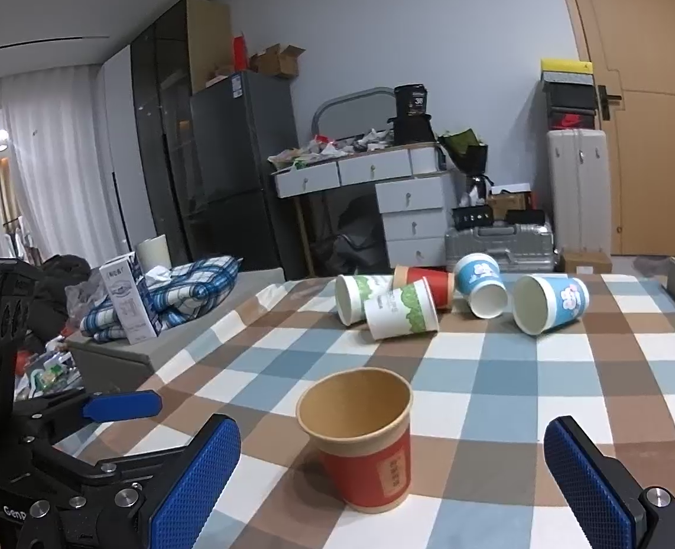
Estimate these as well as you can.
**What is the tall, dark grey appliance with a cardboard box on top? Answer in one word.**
Refrigerator

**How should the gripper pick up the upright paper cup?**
Close the fingers gently around its sides so the thin paper doesn't get crushed.

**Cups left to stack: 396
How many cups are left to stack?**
There are 396 cups left to stack.

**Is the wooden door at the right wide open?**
No, the door is shut.

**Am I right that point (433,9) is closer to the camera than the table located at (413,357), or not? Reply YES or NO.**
NO

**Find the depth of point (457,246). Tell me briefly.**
Point (457,246) sits about 1.48 m away.

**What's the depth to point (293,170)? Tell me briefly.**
It's 1.97 m away.

